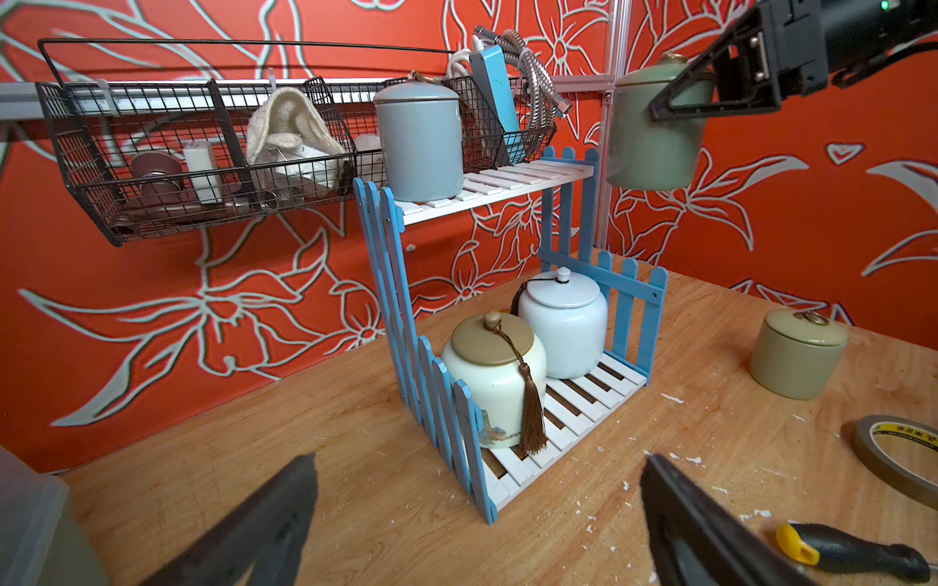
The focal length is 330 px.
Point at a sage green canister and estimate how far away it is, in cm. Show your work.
Location: (802, 343)
Endpoints: (778, 393), (814, 312)
Size in the image = sqrt((814 - 778)^2 + (393 - 312)^2) = 89 px
Physical size: about 10.8 cm
Distance = focal length * physical size / size in the image = 330 * 10.8 / 89 = 40.0 cm
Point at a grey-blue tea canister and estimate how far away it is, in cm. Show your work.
Location: (418, 108)
Endpoints: (382, 146), (461, 135)
Size in the image = sqrt((461 - 382)^2 + (146 - 135)^2) = 80 px
Physical size: about 7.3 cm
Distance = focal length * physical size / size in the image = 330 * 7.3 / 80 = 30.1 cm
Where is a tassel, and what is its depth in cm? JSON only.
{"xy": [532, 416], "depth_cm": 34.9}
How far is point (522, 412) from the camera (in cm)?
35.7
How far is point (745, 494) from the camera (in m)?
0.334
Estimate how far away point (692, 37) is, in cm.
69.4
